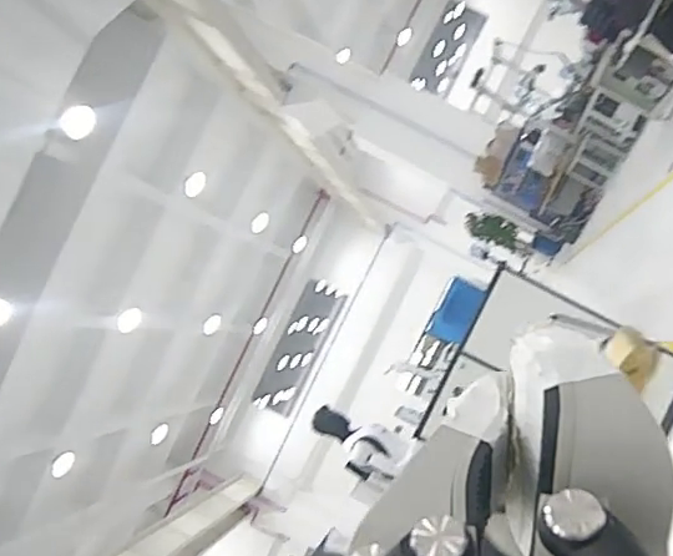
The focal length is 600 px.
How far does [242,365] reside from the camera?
21.670 ft

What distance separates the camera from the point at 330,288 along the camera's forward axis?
648.4 cm

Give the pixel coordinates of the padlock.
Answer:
[630,353]

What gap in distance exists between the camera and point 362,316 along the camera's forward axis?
634.9 centimetres

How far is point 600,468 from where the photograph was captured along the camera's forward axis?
0.094 metres

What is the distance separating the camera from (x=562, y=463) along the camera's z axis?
0.316 feet

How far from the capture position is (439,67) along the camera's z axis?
635.8 centimetres

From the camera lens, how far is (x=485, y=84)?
6.108 metres

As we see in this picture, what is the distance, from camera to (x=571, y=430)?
9.8 centimetres
